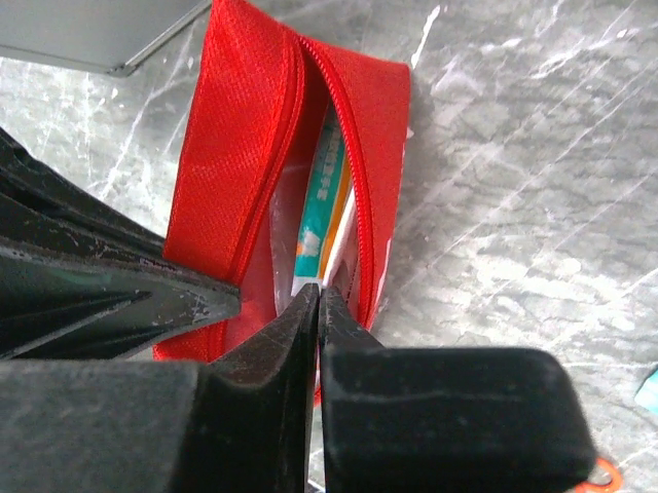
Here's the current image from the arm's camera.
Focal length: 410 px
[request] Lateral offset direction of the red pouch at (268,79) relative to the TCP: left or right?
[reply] Left.
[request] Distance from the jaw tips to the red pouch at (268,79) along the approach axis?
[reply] About 0.9 in.
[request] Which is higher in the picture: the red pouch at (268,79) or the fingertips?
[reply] The red pouch at (268,79).
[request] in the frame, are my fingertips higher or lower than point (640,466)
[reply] Higher.
